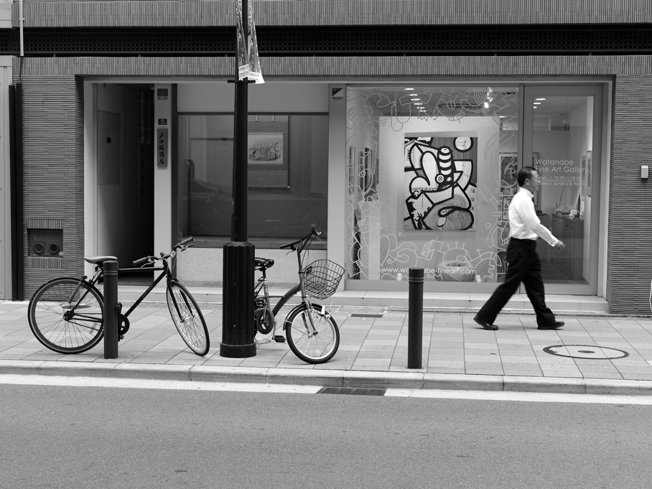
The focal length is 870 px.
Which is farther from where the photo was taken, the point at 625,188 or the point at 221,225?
the point at 221,225

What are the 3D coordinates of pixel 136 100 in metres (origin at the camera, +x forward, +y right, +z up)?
(14.89, -3.26, 2.46)

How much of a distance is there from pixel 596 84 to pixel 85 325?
24.9 ft

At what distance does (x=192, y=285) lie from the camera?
13.5 metres

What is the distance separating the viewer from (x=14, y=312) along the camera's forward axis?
11.5m

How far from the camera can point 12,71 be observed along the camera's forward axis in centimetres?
1230

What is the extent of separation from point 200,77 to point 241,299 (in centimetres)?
477

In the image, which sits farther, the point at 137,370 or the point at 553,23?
the point at 553,23

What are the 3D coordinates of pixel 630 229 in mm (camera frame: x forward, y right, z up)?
(11425, 4011, 198)

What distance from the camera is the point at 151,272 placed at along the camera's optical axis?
14779 millimetres

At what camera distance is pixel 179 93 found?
13.3 metres

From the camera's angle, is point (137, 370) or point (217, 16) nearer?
point (137, 370)

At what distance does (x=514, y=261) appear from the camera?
10416 mm

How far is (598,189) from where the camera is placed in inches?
478

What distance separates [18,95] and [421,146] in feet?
19.0

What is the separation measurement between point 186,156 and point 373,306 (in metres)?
3.81

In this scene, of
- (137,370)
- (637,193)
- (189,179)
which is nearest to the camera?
(137,370)

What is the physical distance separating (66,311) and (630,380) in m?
5.48

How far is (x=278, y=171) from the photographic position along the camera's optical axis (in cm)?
1335

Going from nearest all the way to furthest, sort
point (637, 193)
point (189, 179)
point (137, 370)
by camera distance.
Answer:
point (137, 370)
point (637, 193)
point (189, 179)

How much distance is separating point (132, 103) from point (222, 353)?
7275mm

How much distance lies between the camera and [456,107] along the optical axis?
12.4 meters

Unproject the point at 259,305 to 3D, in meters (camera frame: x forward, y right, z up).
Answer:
(8.84, -0.68, -0.62)
